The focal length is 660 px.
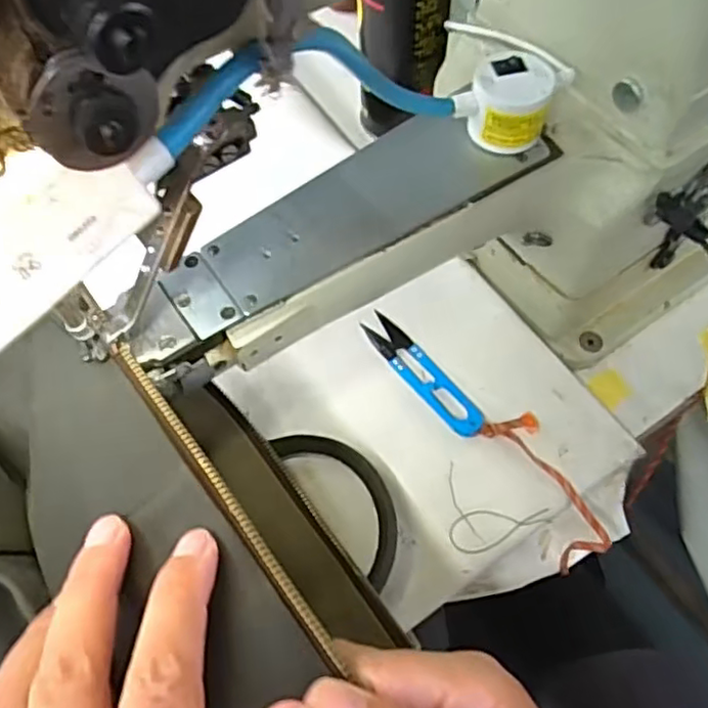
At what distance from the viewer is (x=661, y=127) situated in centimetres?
30.0

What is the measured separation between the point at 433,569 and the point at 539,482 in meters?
0.079

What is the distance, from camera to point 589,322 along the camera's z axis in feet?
1.452

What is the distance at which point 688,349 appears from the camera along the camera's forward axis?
17.26 inches

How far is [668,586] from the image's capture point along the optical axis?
0.955m

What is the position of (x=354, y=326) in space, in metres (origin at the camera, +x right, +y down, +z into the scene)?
(0.000, -0.018, 0.434)

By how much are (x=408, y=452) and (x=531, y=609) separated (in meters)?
0.211

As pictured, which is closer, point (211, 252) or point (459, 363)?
point (211, 252)

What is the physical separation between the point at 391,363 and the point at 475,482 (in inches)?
3.56

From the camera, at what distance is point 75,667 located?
0.187 meters

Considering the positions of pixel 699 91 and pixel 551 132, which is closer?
pixel 699 91

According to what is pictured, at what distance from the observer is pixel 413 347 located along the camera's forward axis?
41.9 centimetres

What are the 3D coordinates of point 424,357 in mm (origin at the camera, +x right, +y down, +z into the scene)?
(44, 2, 418)

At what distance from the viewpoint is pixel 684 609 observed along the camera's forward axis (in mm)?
951

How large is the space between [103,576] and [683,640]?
1.014m

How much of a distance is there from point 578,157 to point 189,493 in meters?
0.243

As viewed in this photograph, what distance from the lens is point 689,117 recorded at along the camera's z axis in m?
0.296

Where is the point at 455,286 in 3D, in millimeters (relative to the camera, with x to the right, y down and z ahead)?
(68, -45, 439)

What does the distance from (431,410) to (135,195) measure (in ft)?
0.859

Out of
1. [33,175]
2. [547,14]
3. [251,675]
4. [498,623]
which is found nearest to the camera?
[33,175]

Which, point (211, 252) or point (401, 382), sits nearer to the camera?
point (211, 252)

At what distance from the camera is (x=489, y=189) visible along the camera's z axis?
0.310 m

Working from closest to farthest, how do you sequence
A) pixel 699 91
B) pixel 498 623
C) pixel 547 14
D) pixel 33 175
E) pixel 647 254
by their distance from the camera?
pixel 33 175 → pixel 699 91 → pixel 547 14 → pixel 647 254 → pixel 498 623
